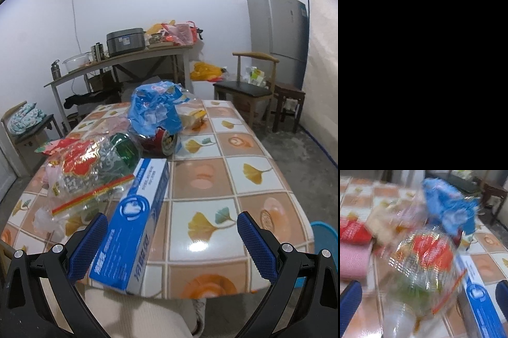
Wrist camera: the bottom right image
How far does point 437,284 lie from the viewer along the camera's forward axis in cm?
21.3

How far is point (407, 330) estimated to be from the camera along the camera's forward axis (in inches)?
7.55

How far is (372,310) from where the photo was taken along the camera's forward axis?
0.759 ft

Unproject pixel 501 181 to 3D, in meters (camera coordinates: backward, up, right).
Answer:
(-1.791, 0.895, 0.989)

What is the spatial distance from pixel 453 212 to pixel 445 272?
18.9 centimetres

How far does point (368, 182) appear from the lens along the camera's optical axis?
592 millimetres

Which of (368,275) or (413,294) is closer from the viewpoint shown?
(413,294)

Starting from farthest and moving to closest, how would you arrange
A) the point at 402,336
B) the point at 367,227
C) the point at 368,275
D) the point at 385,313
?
1. the point at 367,227
2. the point at 368,275
3. the point at 385,313
4. the point at 402,336

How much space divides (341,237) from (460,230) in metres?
0.258

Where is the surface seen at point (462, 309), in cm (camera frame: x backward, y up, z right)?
(-27.2, -9.7, 6.6)

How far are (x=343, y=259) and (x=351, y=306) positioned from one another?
0.189 meters

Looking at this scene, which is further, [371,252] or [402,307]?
[371,252]

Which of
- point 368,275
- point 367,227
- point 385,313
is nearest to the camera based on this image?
point 385,313

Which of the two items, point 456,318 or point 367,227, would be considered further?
point 367,227

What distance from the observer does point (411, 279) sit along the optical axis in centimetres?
21.0

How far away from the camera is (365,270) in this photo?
265 millimetres

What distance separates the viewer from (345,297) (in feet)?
0.290

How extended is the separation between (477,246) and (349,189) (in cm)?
46.0

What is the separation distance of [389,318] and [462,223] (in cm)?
26.8

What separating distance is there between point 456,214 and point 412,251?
0.605 ft

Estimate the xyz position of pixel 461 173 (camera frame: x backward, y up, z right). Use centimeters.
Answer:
(-174.5, 93.8, 44.5)

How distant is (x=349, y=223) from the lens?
33.7 cm

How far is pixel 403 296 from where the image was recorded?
0.213 m
